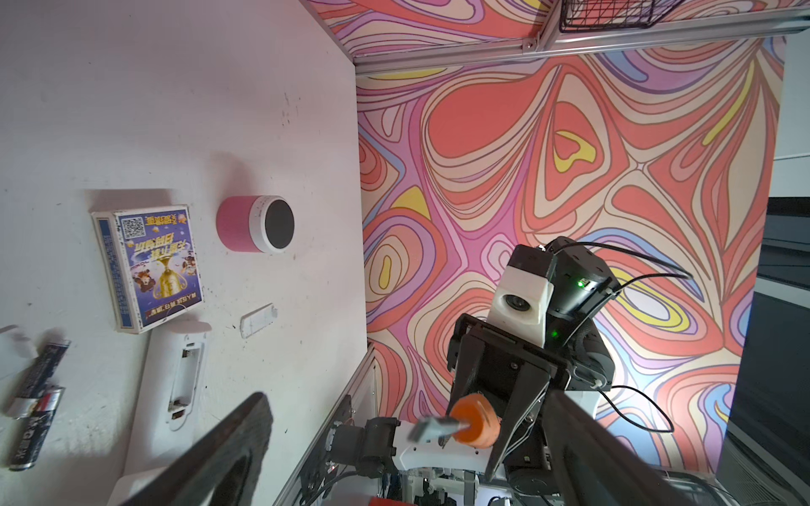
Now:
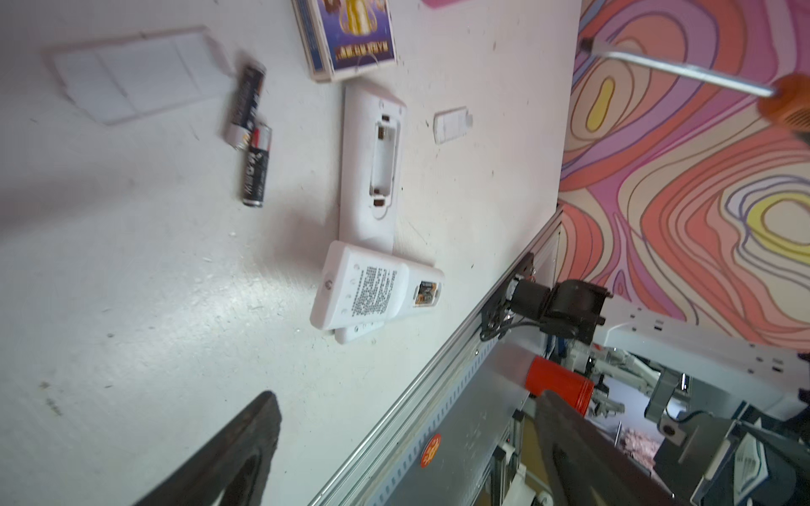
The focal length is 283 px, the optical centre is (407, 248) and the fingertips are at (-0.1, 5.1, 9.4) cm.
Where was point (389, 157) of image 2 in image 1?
[192, 371]
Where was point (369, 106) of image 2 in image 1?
[174, 341]
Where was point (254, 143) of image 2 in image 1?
[40, 408]
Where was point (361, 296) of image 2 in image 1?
out of view
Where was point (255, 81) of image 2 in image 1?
[57, 355]
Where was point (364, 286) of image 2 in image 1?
out of view
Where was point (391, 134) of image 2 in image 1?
[195, 352]
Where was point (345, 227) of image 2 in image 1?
[136, 451]
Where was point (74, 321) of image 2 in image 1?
out of view
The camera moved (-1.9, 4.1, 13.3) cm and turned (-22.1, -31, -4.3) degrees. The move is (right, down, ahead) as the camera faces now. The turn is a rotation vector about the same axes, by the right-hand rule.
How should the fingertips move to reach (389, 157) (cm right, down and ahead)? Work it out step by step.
Same point in image 1: (192, 371)
Lens distortion: small, but non-square pixels can throw off triangulation
Estimated depth: about 21.6 cm
Right of the camera: about -1.4 cm
Down from the camera: about -6.5 cm
From the fingertips = (right, down, depth) - fingertips = (-1.4, -6.5, 21.6) - (-0.1, 5.1, 9.4) = (-1.3, -11.6, 12.2) cm
Between the fingers? no
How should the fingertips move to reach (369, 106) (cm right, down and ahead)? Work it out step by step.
Same point in image 1: (174, 341)
Lens distortion: small, but non-square pixels can throw off triangulation
Estimated depth: about 18.6 cm
Right of the camera: about -2.5 cm
Down from the camera: about -8.8 cm
From the fingertips = (right, down, depth) - fingertips = (-2.5, -8.8, 18.6) - (-0.1, 5.1, 9.4) = (-2.4, -13.9, 9.2) cm
Between the fingers? no
